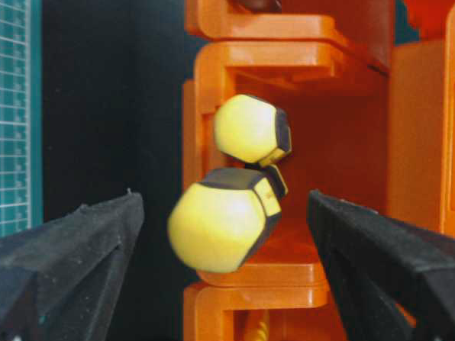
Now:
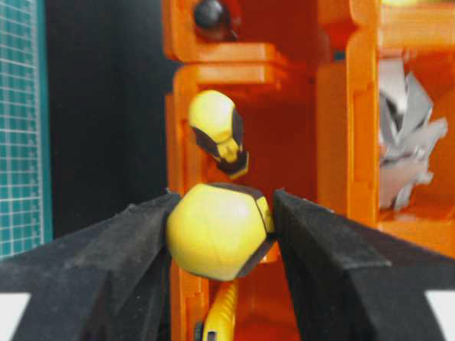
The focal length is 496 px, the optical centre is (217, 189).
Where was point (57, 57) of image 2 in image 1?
[55, 33]
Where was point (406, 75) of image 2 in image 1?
out of view
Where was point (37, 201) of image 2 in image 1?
[24, 207]
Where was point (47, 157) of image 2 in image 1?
[39, 154]
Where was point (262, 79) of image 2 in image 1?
[314, 61]
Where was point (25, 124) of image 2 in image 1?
[11, 114]
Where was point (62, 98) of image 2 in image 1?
[60, 83]
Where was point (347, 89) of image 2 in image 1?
[443, 78]
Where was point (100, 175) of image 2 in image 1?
[104, 176]
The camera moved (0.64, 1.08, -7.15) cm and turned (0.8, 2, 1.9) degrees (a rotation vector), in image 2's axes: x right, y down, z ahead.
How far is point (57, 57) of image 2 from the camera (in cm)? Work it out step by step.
Same point in image 1: (55, 33)
Lens distortion: small
Corrected for the turn = (55, 33) rotated by (-0.8, -2, -1.9) degrees = (31, 44)
Disparity in x = 31 − 57 = -26 px
Pixels from centre = 31 − 217 = -186 px
Depth = (focal length × move right − pixels from centre × move ahead) ÷ disparity = (496 × 0.64 − (-186) × (-7.15)) ÷ (-26) = (317.44 − 1329.9) ÷ (-26) = -1012.46 ÷ (-26) = 38.9 cm
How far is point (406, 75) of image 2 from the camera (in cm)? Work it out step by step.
Same point in image 1: out of view, so can't triangulate
Estimated depth ≈ 27.8 cm
